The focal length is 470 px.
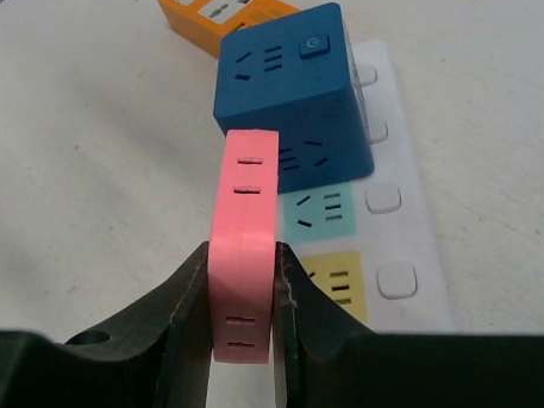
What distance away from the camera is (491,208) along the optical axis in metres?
0.23

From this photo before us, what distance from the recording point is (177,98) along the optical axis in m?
0.35

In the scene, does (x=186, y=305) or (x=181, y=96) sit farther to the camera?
(x=181, y=96)

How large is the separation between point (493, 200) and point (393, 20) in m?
0.16

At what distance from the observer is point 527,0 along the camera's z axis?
302 millimetres

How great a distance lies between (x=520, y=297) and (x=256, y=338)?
137 mm

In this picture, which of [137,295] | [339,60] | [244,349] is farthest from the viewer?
[137,295]

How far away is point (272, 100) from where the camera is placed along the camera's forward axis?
0.19m

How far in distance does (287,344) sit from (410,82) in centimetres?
24.5

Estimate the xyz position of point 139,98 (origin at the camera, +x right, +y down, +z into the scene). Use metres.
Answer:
(-0.106, -0.085, 0.370)

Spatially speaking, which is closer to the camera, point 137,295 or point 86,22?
point 137,295

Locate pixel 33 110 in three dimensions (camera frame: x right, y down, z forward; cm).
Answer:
(-21.3, -8.4, 41.0)

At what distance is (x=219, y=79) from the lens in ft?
0.68

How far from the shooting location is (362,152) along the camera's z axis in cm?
21.1

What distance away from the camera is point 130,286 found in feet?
0.89

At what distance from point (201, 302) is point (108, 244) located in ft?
0.65

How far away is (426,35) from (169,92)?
19.2cm

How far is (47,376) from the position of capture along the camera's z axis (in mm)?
42

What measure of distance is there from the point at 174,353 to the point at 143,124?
0.950 ft

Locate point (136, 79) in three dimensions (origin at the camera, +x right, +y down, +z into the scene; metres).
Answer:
(-0.114, -0.104, 0.387)

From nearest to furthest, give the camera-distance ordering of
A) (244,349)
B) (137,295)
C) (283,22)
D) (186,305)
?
(186,305) < (244,349) < (283,22) < (137,295)

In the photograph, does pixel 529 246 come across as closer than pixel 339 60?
No

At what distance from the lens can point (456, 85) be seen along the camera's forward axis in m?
0.28
